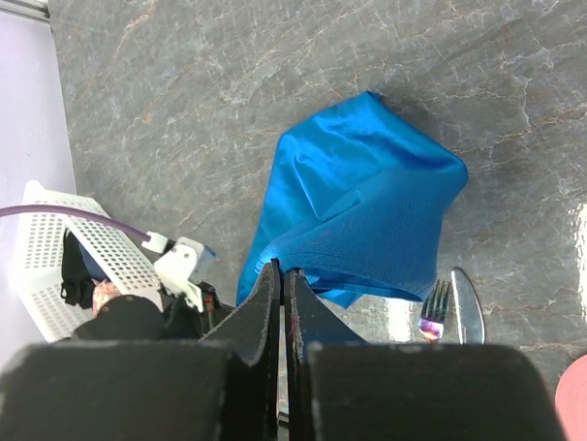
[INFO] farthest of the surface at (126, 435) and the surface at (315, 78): surface at (315, 78)
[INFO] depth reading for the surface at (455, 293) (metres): 0.375
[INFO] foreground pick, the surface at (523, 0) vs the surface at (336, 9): surface at (523, 0)
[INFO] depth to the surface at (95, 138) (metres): 0.689
